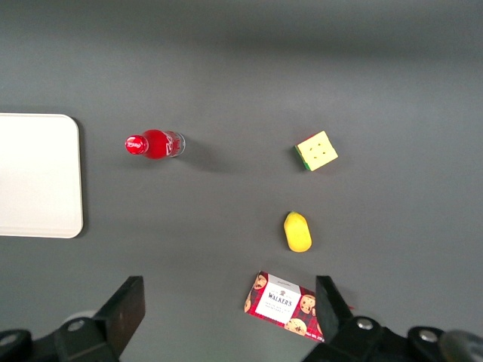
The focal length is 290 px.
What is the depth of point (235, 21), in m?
0.565
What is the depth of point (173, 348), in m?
0.650
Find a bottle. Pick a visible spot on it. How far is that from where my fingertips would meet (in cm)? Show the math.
Where the fingertips would meet: pixel (226, 281), depth ≈ 15.5 cm
Bottle: pixel (156, 143), depth ≈ 44.7 cm
Forward = object depth - fingertip depth = 44.7 - 15.5 = 29.2 cm
Right of the fingertips ≈ -12.6 cm
Down from the fingertips ≈ -11.2 cm
Straight-line distance = √(forward² + right² + down²) = √(29.2² + (-12.6)² + (-11.2)²) = 33.7 cm
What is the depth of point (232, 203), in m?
0.606
